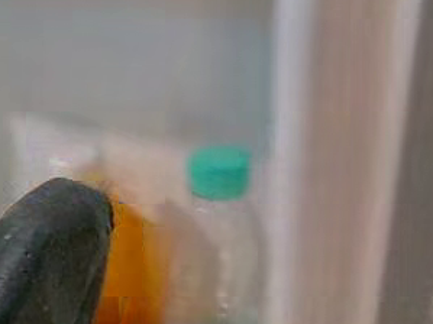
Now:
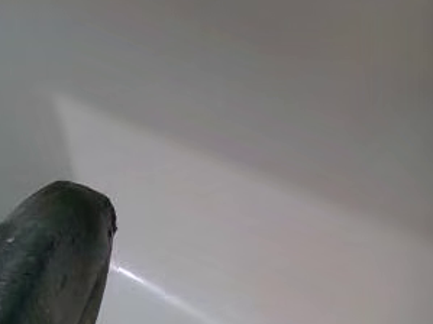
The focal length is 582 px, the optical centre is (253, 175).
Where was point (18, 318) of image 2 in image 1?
on the gripper
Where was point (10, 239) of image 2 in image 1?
on the gripper
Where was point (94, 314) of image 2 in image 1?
on the gripper
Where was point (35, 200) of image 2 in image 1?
on the gripper
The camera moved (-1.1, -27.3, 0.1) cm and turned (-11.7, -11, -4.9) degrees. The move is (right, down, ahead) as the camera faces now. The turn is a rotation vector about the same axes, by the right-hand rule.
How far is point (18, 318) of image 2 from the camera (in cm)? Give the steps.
In image 1: it moves with the camera, so can't triangulate
Estimated depth ≈ 6.3 cm
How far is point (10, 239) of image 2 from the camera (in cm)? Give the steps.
In image 1: it moves with the camera, so can't triangulate
Estimated depth ≈ 7.2 cm
